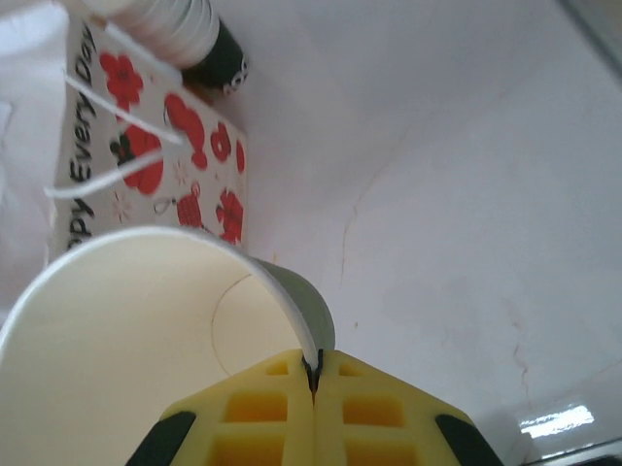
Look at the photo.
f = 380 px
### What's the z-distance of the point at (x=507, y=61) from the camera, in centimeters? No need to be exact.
39 centimeters

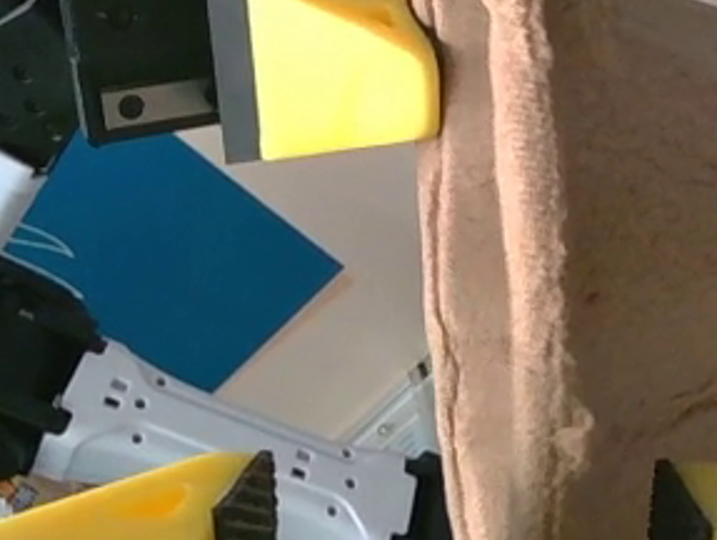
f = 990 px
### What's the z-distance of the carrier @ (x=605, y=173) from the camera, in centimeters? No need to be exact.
8 centimeters

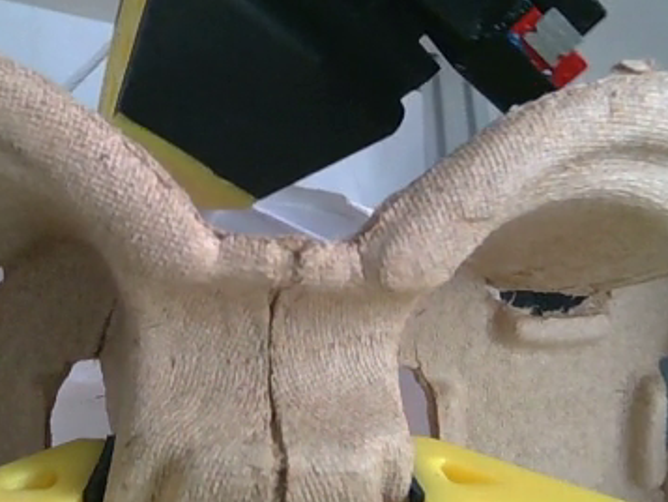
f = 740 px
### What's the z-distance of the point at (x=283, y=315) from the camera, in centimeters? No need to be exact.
7 centimeters

